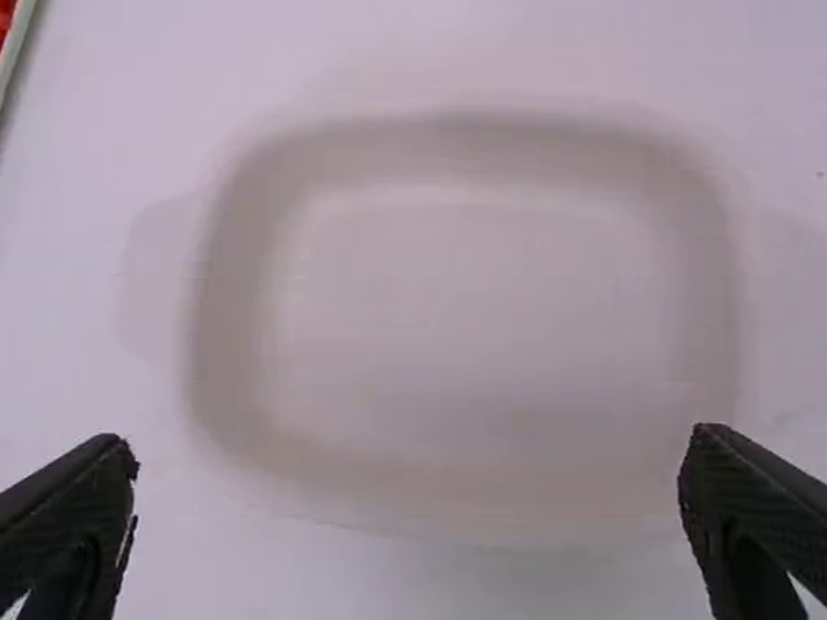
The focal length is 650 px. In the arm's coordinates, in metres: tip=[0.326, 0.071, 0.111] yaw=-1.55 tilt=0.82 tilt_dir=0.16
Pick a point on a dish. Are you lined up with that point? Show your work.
Dish: pixel (455, 306)
Spot straight below the gripper: (472, 469)
Gap right in the image ≈ -0.005 m
Gap up in the image ≈ 0.059 m
Image right, in the arm's axes = (cos(yaw), sin(yaw)) = (cos(-1.55), sin(-1.55)) = (0.021, -1.000)
Image up, in the arm's axes = (-sin(yaw), cos(yaw)) = (1.000, 0.021)
Move = gap right × image right + gap up × image up = -0.005 × (0.021, -1.000) + 0.059 × (1.000, 0.021) = (0.059, 0.006) m
Goal = tip + move = (0.326, 0.071) + (0.059, 0.006) = (0.385, 0.077) m
Distance to move = √(0.059² + 0.006²) = 0.059 m
Lined up (within 0.02 m)? 0.059 ≥ 0.02, so no
